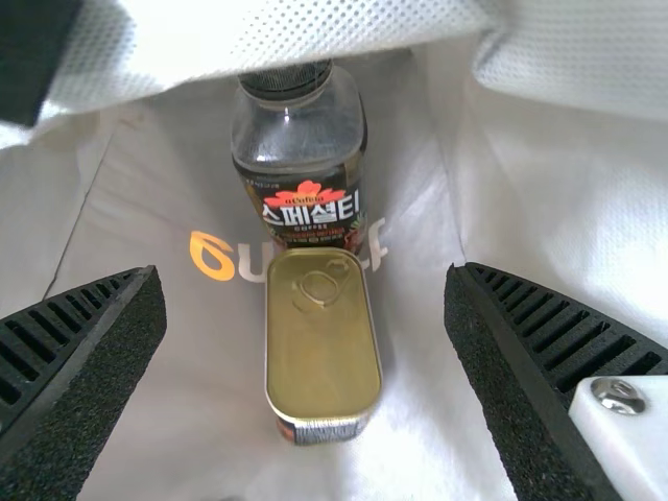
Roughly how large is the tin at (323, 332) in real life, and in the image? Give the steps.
Physical size ≈ 10.7 cm
Endpoints: (323, 247), (323, 443)
Size in pixels = 443 - 247 = 196 px
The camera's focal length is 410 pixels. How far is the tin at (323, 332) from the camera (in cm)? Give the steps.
Distance from the camera = focal length × physical size / size in pixels = 410 × 10.7 / 196 = 22.4 cm
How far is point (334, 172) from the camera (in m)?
0.189
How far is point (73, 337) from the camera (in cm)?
8.1
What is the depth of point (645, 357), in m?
0.072
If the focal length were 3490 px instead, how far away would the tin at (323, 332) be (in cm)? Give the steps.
Distance from the camera = focal length × physical size / size in pixels = 3490 × 10.7 / 196 = 190.5 cm
